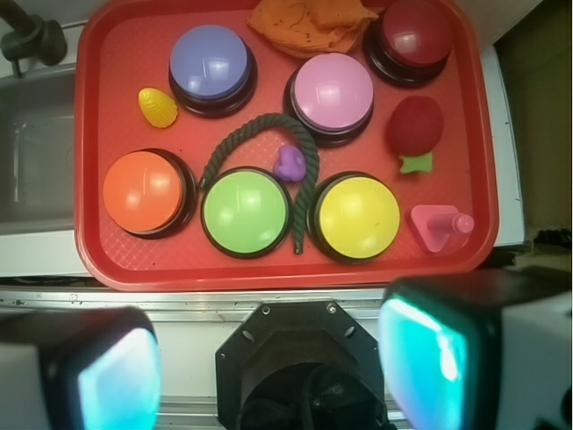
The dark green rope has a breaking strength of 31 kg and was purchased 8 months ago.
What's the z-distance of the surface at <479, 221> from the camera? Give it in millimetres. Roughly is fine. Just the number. 293
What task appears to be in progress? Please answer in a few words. Possibly handling items on a tray
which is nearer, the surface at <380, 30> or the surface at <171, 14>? surface at <380, 30>
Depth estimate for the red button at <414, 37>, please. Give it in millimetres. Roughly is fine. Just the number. 262
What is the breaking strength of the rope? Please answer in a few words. 31 kg
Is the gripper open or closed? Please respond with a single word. Open
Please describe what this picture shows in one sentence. A gripper is positioned before a red tray beside a sink, and the tray holds several colourful dome buttons, a dark green rope, an orange cloth and a few small toy-like objects.
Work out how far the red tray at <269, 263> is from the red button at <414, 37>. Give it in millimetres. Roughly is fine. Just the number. 257
